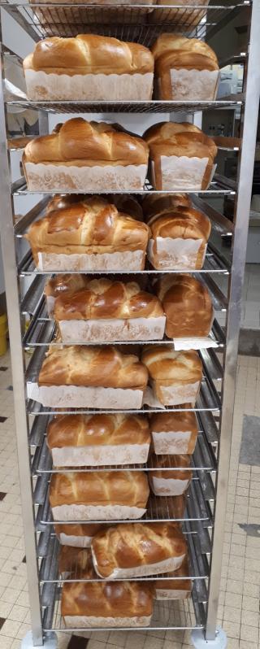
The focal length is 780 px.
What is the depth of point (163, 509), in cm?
197.3
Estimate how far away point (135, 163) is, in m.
1.565
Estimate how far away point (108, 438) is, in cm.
175.6
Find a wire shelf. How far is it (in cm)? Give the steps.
Pixel: (123, 106)
Endpoints: (8, 106), (240, 106)
Span in the image = 240 - 8 = 232 px
Actual span ≈ 50.7 cm
Depth = focal length × actual span / span in the image = 780 × 50.7 / 232 = 170.5 cm
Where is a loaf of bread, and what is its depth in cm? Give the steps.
Pixel: (88, 238)
Endpoints: (26, 237), (148, 238)
Span in the image = √((148 - 26)² + (238 - 237)²) = 122 px
Actual span ≈ 25.1 cm
Depth = focal length × actual span / span in the image = 780 × 25.1 / 122 = 160.5 cm
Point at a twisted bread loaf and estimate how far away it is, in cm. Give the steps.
Pixel: (88, 57)
Endpoints: (28, 55), (152, 57)
Span in the image = √((152 - 28)² + (57 - 55)²) = 124 px
Actual span ≈ 23.7 cm
Depth = focal length × actual span / span in the image = 780 × 23.7 / 124 = 149.1 cm
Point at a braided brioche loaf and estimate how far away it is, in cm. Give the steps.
Pixel: (98, 495)
Endpoints: (49, 497), (149, 492)
Span in the image = √((149 - 49)² + (497 - 492)²) = 100 px
Actual span ≈ 23.3 cm
Depth = focal length × actual span / span in the image = 780 × 23.3 / 100 = 181.7 cm
